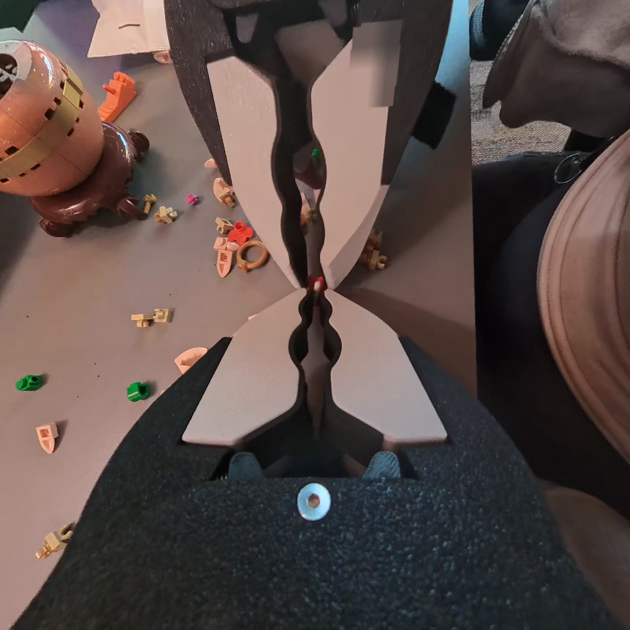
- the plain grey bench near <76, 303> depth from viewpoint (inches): 7.1
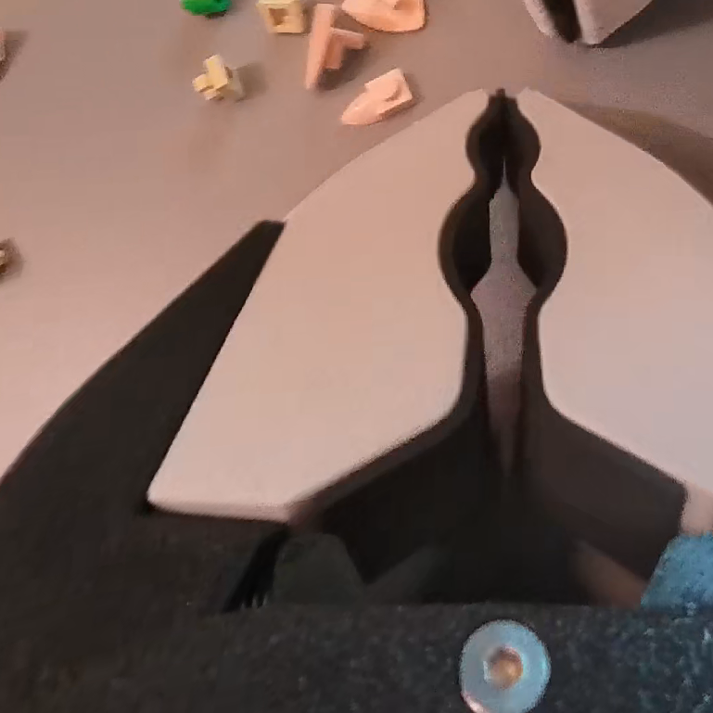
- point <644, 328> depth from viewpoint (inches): 3.0
